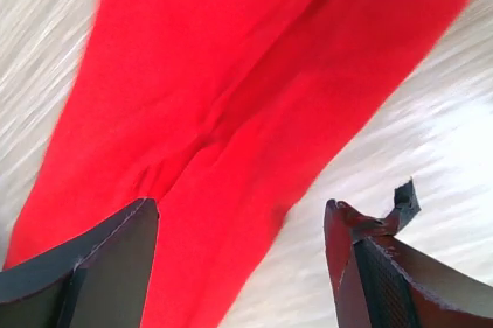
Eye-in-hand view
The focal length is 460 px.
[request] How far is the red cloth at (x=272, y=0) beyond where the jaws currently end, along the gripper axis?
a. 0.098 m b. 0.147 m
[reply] b
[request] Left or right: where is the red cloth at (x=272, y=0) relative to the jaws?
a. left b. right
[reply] b
